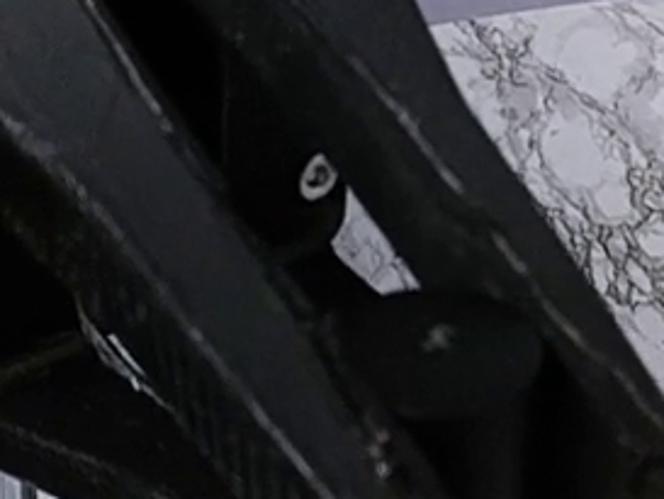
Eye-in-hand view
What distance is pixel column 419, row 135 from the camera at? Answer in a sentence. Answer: The range from the camera to pixel column 419, row 135 is 6.3cm.
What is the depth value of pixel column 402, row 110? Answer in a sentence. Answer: Along the camera's viewing axis, pixel column 402, row 110 is 6.4cm out.
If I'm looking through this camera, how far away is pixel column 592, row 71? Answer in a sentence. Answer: Pixel column 592, row 71 appears at a camera distance of 60.8cm.
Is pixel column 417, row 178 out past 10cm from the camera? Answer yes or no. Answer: no
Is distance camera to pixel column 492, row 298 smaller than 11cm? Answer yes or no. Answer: yes
